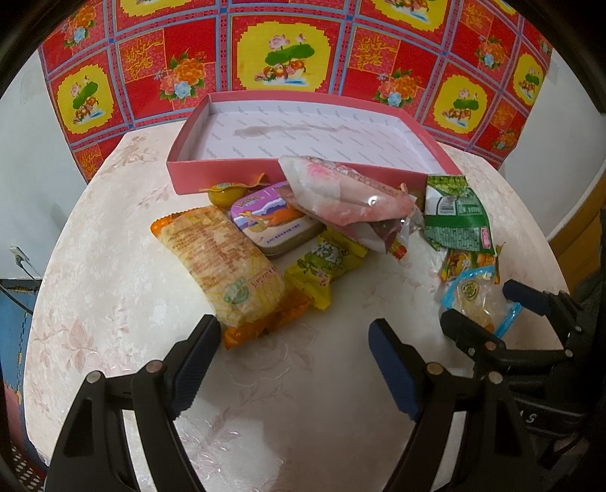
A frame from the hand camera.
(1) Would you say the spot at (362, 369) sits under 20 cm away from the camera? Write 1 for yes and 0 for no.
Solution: 1
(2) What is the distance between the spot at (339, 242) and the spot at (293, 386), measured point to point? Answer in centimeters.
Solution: 8.5 cm.
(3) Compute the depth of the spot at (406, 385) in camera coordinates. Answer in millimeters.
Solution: 66 mm.
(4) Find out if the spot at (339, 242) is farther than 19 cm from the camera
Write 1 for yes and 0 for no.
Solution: 0
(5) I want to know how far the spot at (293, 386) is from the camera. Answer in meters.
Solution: 0.106 m.
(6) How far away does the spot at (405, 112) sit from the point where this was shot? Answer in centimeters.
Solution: 26.2 cm.
